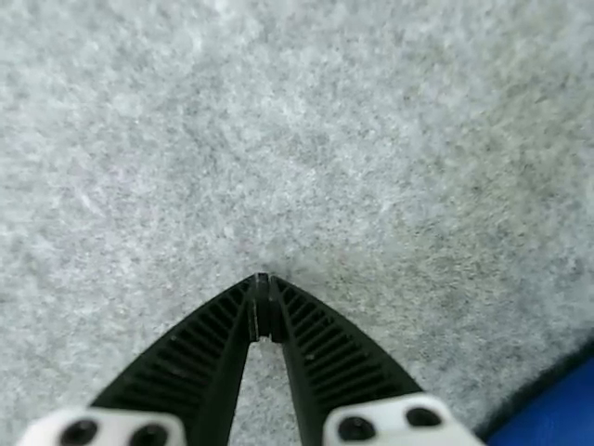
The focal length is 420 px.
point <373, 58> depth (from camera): 10.8 cm
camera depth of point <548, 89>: 11.1 cm
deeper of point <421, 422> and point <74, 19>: point <74, 19>
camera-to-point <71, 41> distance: 10.5 cm
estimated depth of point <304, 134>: 11.3 cm
